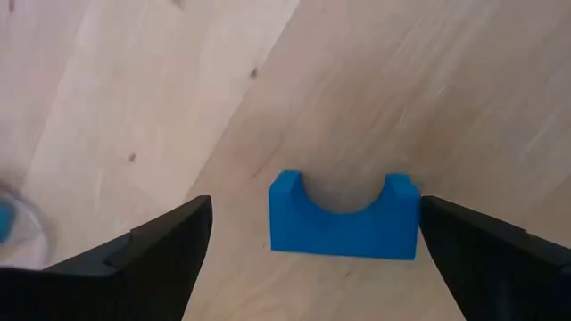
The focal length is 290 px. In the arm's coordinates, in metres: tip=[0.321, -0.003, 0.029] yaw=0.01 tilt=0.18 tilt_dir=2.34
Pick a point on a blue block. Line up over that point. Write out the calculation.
Blue block: pixel (376, 232)
Where the gripper would land: (317, 184)
Error right in the image ≈ 0.025 m
Error up in the image ≈ -0.011 m
Image right, in the arm's axes = (cos(yaw), sin(yaw)) = (cos(0.01), sin(0.01)) = (1.000, 0.010)
Image up, in the arm's axes = (-sin(yaw), cos(yaw)) = (-0.010, 1.000)
Move = error right · image right + error up · image up = 0.025 · (1.000, 0.010) + (-0.011) · (-0.010, 1.000) = (0.025, -0.011) m
New position = tip + move = (0.321, -0.003) + (0.025, -0.011) = (0.346, -0.014) m
Distance to move = √(0.025² + (-0.011)²) = 0.027 m
Lined up before the move (within 0.02 m)? 0.027 ≥ 0.02, so no
